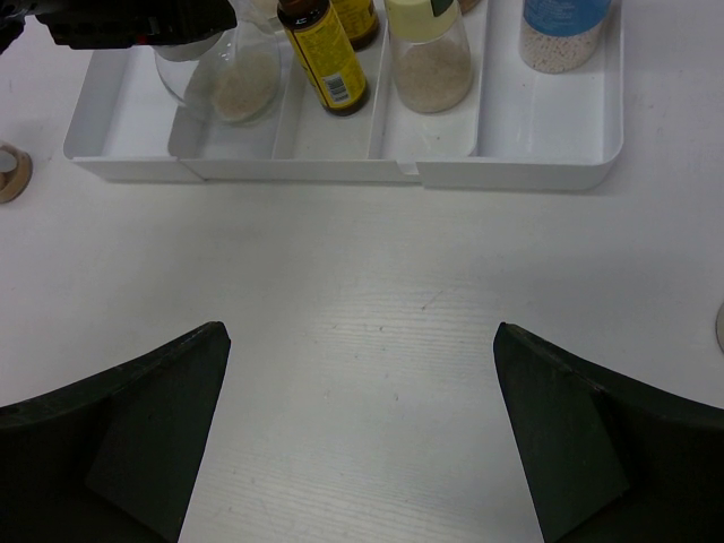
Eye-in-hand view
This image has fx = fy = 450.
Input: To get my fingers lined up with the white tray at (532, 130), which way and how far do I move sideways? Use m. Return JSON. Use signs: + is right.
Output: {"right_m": 0.13}
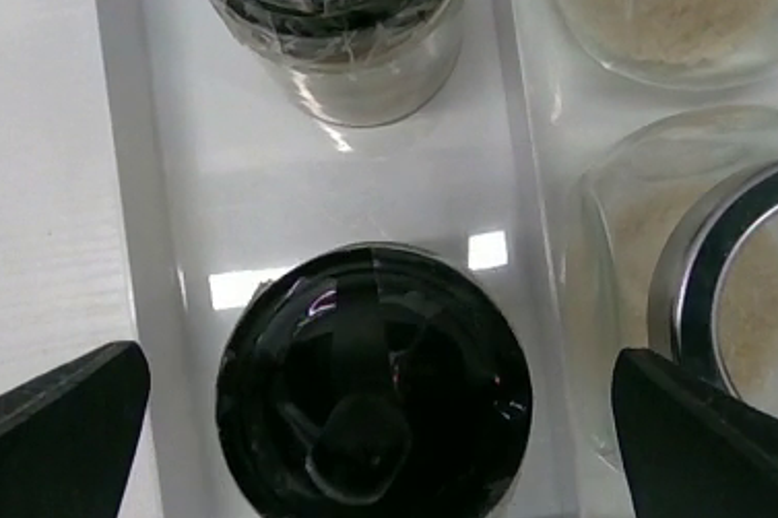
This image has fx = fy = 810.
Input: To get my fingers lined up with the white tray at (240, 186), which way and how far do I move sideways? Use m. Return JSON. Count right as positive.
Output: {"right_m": -0.05}
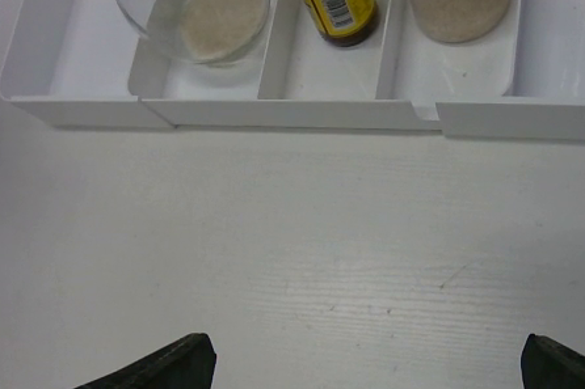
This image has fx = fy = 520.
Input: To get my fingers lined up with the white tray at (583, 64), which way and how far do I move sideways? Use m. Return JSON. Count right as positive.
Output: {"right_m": 0.13}
